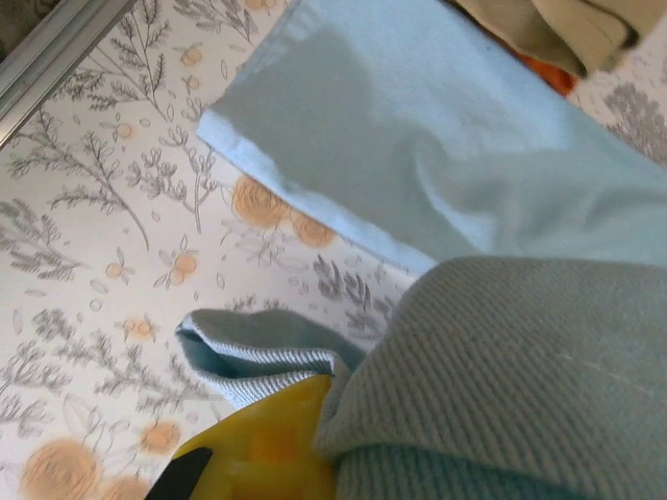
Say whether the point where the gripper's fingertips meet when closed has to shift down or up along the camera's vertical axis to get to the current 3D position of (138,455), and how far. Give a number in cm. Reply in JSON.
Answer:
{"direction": "down", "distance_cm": 8.9}

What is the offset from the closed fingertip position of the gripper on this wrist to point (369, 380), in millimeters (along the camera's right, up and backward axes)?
(4, 10, 18)

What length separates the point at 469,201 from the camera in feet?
0.989

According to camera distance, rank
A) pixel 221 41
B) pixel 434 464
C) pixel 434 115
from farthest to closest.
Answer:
pixel 434 115, pixel 221 41, pixel 434 464

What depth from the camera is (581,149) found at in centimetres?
32.3

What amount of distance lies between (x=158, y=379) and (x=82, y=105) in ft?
0.586

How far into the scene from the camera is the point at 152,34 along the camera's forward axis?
26.8 cm

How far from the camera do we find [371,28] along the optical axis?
290 mm

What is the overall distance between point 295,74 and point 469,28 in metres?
0.125

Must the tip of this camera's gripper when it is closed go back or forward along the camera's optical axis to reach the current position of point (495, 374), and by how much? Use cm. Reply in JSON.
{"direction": "back", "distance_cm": 2.1}

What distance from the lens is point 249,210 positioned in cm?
27.1

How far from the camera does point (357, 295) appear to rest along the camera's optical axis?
28.2 cm

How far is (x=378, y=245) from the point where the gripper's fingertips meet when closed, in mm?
199

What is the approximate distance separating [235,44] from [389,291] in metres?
0.203

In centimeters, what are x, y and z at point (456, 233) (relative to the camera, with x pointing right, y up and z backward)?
(8.8, 1.2, -29.8)

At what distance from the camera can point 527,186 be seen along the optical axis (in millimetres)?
312

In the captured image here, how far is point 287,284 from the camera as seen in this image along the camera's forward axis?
0.891 feet

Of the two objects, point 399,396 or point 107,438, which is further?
point 107,438

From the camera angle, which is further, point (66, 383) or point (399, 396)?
point (66, 383)

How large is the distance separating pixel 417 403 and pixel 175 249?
224 mm

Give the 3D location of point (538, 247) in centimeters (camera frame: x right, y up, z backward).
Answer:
(14.9, 0.2, -29.9)

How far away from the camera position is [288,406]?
0.254ft

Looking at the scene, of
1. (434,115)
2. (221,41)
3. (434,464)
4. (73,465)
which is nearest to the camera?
(434,464)

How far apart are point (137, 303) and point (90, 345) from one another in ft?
0.116

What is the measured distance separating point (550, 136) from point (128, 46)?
0.313 metres

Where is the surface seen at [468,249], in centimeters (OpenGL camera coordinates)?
(9.7, 0.1, -29.8)
